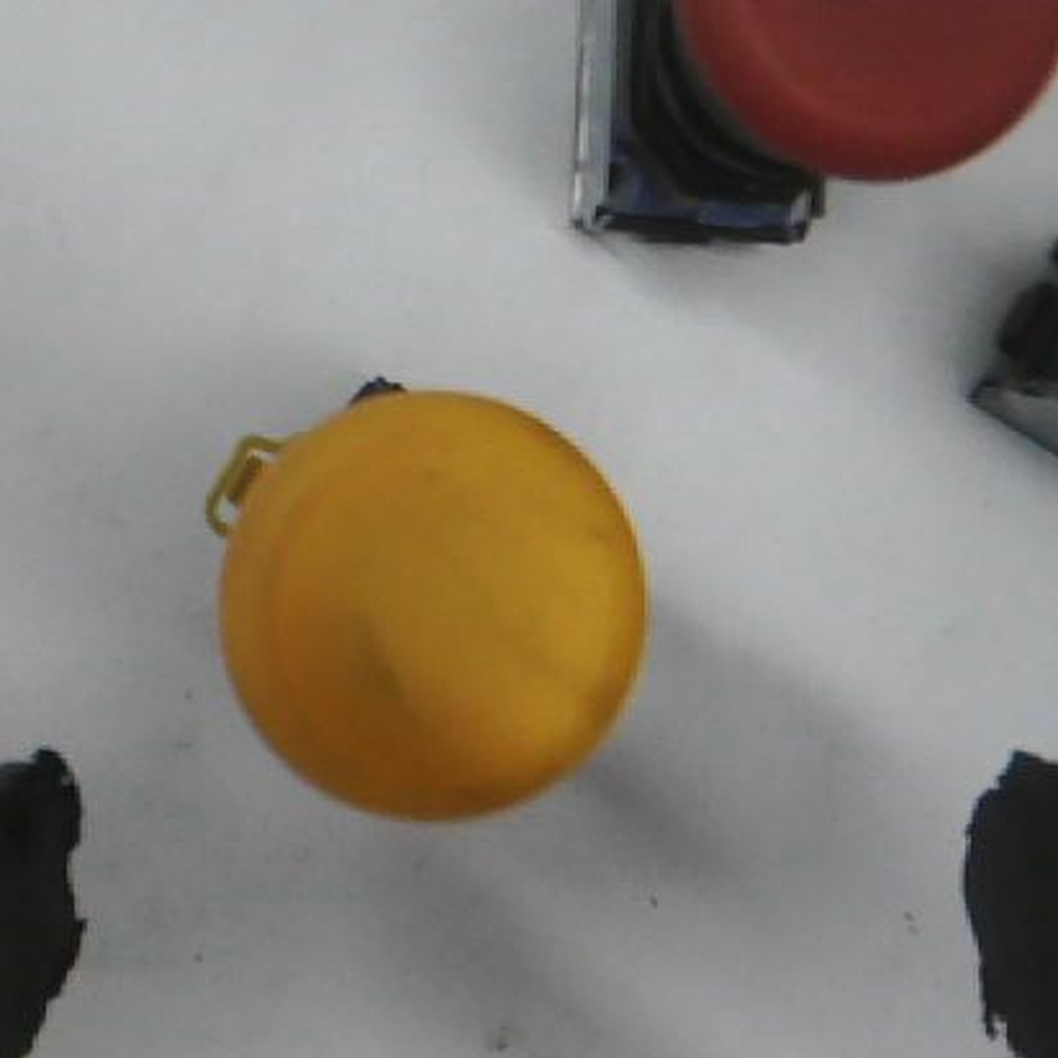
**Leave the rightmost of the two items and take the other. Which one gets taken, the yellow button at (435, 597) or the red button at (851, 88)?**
the yellow button

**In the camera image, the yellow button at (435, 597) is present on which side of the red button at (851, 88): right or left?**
left

